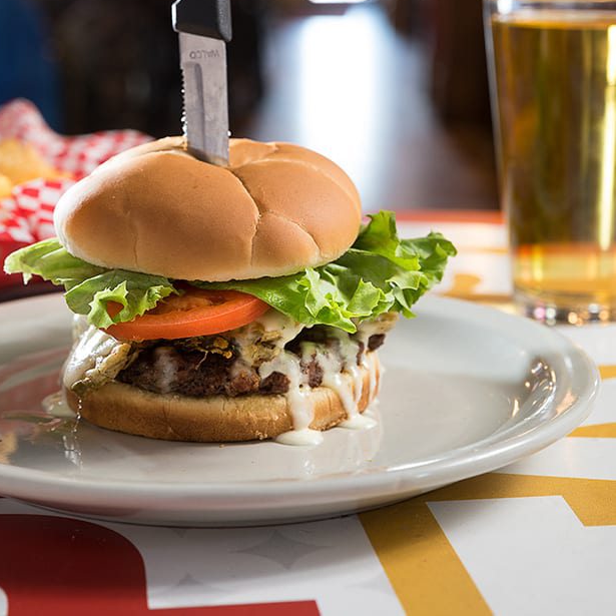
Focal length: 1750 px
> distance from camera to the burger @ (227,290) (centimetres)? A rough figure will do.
63
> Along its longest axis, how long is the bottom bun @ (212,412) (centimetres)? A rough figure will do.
10
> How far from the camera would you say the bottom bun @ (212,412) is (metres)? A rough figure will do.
0.62
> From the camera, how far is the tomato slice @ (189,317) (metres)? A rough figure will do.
0.62
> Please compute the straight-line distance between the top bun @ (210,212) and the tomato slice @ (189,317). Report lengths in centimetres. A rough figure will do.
4
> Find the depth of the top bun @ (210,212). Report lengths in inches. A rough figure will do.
24
